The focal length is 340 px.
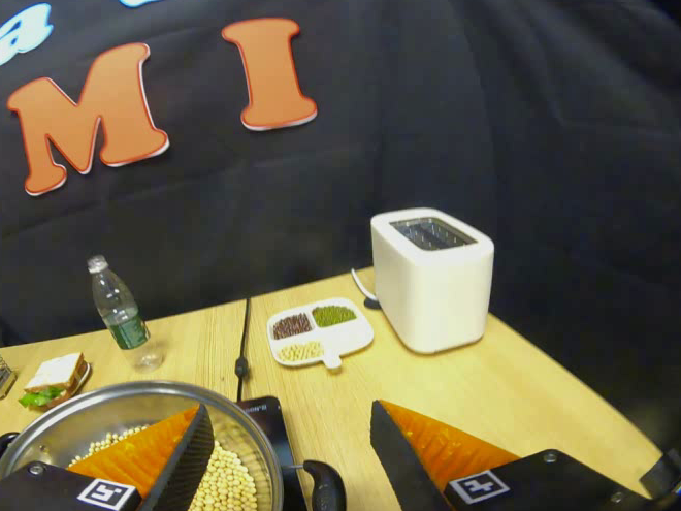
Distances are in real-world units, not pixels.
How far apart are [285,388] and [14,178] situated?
78.0cm

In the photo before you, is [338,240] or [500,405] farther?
[338,240]

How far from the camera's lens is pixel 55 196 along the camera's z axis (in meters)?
0.510

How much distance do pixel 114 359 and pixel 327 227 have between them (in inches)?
22.42

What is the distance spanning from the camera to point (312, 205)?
0.736m

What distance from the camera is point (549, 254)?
777 mm

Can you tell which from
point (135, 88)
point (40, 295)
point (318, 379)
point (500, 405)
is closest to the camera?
point (500, 405)

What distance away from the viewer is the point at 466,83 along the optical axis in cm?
72.0

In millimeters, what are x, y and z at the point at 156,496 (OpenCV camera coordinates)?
(-49, 79, 58)

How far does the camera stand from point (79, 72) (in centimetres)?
42.4

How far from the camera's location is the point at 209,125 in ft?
1.948

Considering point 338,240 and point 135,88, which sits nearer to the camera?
point 135,88

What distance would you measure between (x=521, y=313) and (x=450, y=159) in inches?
22.07

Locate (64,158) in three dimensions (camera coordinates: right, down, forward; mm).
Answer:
(-576, -250, 489)

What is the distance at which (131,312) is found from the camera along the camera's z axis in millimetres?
439

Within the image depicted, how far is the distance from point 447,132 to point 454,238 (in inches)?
18.66

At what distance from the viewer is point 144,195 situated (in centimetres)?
59.8

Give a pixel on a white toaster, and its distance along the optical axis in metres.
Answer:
(433, 277), 0.380 metres
